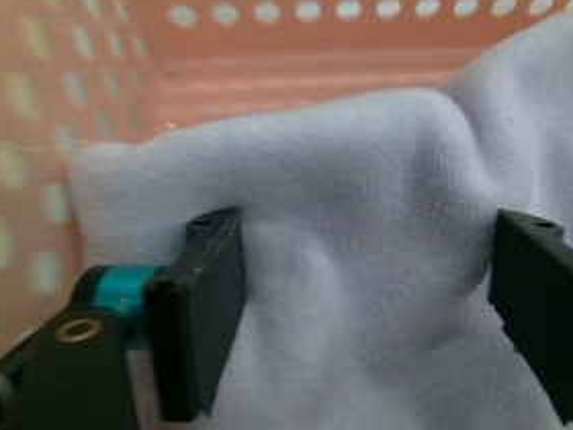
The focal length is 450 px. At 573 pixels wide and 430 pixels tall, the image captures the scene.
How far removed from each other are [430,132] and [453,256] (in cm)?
3.0

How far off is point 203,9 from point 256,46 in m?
0.03

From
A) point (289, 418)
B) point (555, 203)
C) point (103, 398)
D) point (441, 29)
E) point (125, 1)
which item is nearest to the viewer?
point (103, 398)

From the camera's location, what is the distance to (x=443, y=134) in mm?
96

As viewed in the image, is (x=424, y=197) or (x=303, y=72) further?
(x=303, y=72)

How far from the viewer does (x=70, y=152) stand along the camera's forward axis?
0.10 m

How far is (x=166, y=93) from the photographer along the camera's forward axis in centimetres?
18.1

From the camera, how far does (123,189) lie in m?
0.10

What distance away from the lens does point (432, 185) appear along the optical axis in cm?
9.9

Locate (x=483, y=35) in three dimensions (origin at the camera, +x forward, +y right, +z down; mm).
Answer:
(182, 84, -76)

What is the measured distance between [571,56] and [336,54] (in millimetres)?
91

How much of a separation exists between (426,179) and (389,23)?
105mm

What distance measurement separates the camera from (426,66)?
0.18m

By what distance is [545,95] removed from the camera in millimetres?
128

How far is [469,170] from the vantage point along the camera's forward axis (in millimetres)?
99

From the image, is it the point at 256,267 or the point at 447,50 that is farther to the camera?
the point at 447,50

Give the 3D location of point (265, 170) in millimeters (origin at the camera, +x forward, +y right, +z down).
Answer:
(96, -4, -9)
